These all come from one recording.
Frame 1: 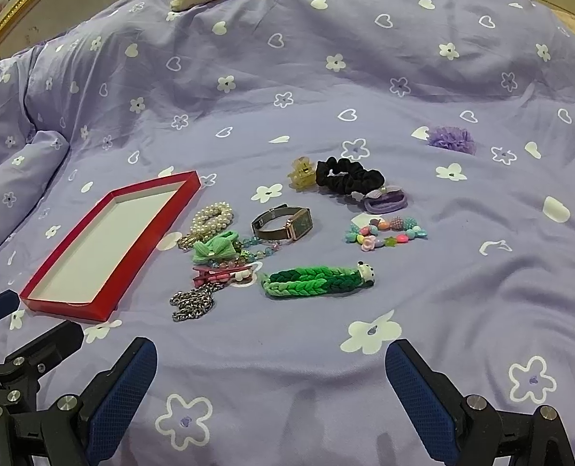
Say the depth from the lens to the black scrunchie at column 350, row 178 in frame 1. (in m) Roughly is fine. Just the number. 0.32
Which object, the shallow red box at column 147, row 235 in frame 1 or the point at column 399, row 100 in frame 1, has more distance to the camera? point at column 399, row 100 in frame 1
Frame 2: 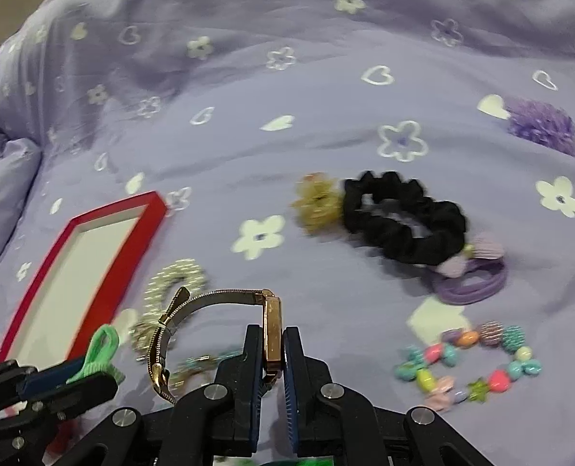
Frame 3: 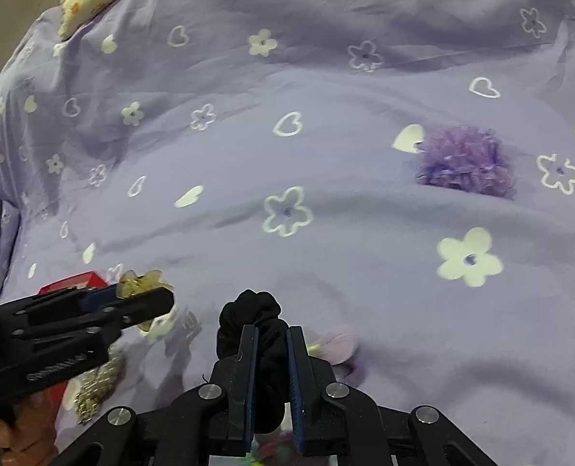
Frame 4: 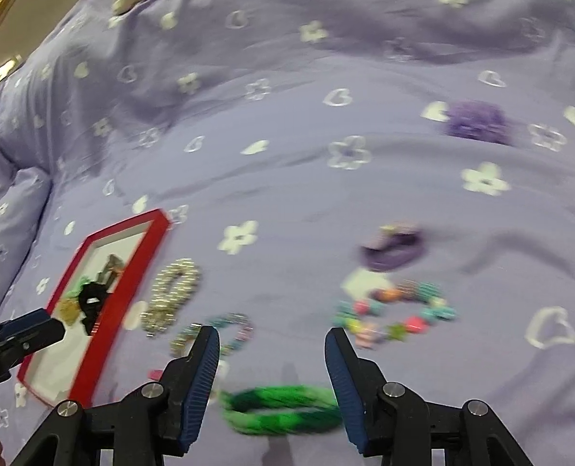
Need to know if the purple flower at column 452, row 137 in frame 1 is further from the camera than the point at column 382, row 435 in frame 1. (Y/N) Y
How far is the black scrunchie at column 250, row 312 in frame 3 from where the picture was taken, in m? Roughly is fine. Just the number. 0.13
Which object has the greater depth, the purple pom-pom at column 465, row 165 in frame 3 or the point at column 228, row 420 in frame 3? purple pom-pom at column 465, row 165 in frame 3
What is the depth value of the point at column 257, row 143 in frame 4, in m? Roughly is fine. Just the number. 0.40
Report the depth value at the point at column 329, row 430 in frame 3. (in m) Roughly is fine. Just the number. 0.06
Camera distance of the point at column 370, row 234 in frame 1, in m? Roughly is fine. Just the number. 0.29
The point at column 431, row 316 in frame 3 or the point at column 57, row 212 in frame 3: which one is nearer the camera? point at column 431, row 316 in frame 3
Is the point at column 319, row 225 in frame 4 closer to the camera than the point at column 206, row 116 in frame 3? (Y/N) Y
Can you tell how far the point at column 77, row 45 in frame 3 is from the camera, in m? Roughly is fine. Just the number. 0.37
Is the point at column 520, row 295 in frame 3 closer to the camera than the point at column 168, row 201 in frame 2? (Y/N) Y
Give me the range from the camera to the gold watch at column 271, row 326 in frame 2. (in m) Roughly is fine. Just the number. 0.11
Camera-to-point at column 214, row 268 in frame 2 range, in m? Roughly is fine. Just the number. 0.23
